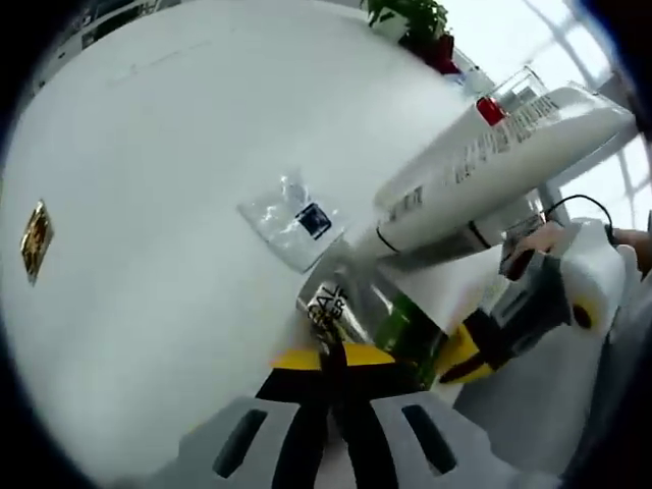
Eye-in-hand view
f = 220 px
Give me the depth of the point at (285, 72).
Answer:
around 8.0 inches
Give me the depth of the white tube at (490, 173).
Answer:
around 2.5 inches
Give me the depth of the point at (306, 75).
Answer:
around 8.5 inches
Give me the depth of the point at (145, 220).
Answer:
around 4.2 inches
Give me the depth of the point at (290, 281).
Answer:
around 5.4 inches
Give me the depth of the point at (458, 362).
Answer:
around 5.3 inches
